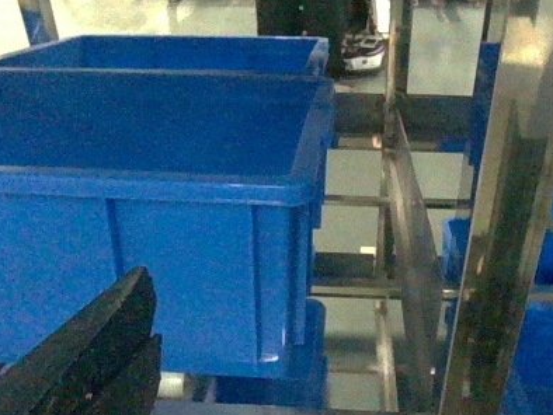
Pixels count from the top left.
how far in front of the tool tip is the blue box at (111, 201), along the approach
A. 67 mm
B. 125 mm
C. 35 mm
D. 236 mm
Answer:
D
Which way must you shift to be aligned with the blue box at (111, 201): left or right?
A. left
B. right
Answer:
A
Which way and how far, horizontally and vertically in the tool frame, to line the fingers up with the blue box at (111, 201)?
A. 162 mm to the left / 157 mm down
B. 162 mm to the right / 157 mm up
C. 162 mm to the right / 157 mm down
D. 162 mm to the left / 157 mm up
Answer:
A
